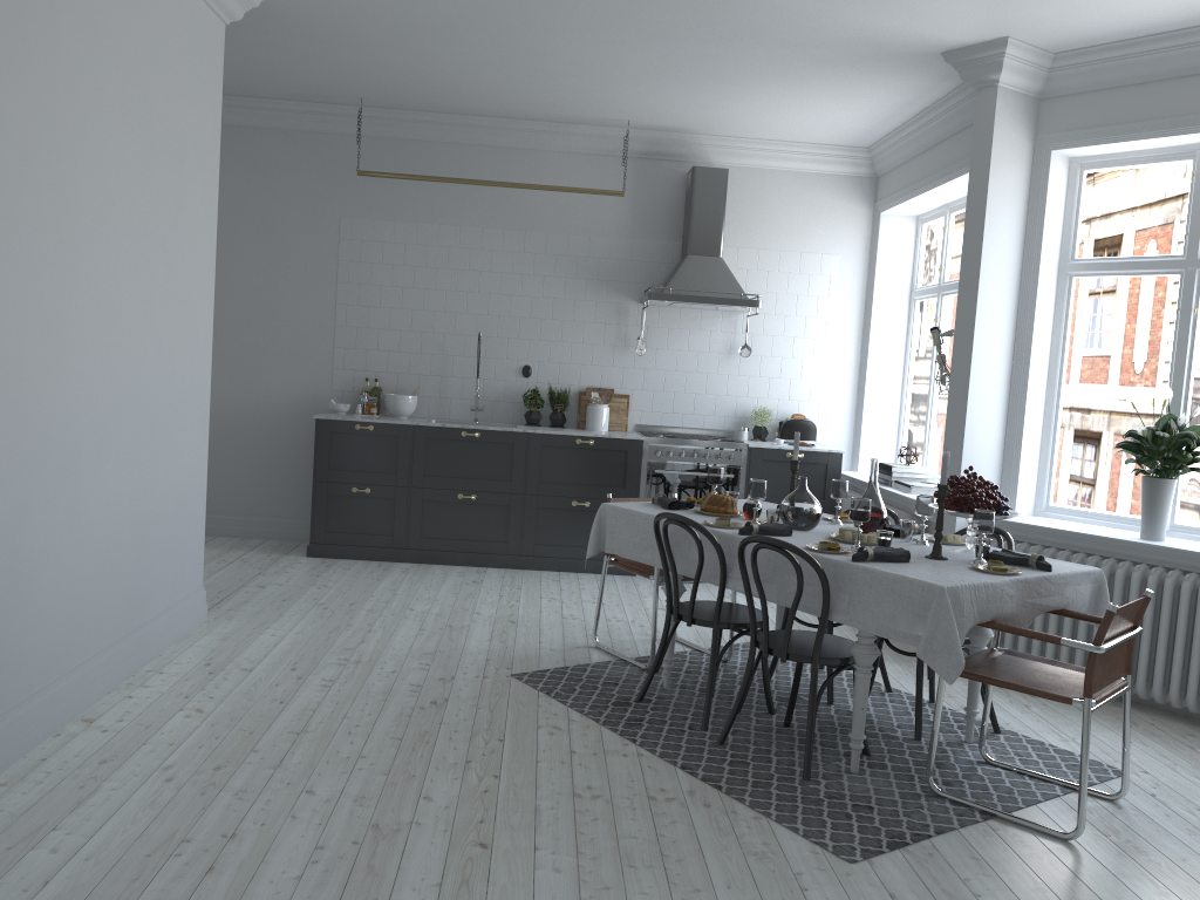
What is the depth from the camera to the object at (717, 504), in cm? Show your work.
Edges: (700, 504), (738, 510)
Physical size across the view ≈ 18.5 cm
Apparent size = √((738 - 700)² + (510 - 504)²) = 38 px
Focal length ≈ 1040 px
Distance = focal length · physical size / apparent size = 1040 · 18.5 / 38 = 506.3 cm
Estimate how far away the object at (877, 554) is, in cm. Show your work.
Edges: (852, 554), (910, 555)
Physical size across the view ≈ 22.4 cm
Apparent size = √((910 - 852)² + (555 - 554)²) = 58 px
Distance = focal length · physical size / apparent size = 1040 · 22.4 / 58 = 401.7 cm
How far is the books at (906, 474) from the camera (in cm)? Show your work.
Edges: (878, 471), (932, 475)
Physical size across the view ≈ 37.9 cm
Apparent size = √((932 - 878)² + (475 - 471)²) = 54 px
Distance = focal length · physical size / apparent size = 1040 · 37.9 / 54 = 729.9 cm
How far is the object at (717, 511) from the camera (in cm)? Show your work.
Edges: (695, 511), (739, 514)
Physical size across the view ≈ 21.4 cm
Apparent size = √((739 - 695)² + (514 - 511)²) = 44 px
Distance = focal length · physical size / apparent size = 1040 · 21.4 / 44 = 505.8 cm
